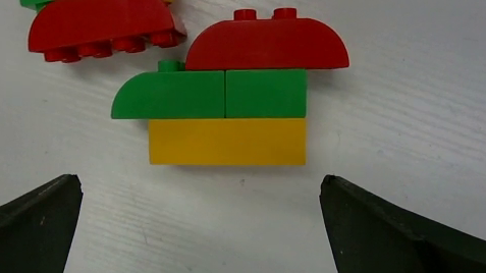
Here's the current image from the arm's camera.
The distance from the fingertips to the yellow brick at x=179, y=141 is 2.3 centimetres.
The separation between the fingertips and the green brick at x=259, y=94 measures 4.2 centimetres.
